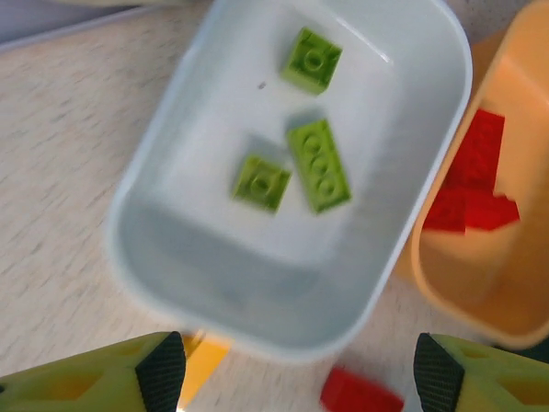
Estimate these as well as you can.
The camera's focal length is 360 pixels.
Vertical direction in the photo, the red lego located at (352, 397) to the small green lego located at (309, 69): up.
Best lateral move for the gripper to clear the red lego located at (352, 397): left.
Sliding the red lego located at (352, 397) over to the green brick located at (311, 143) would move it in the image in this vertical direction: up.
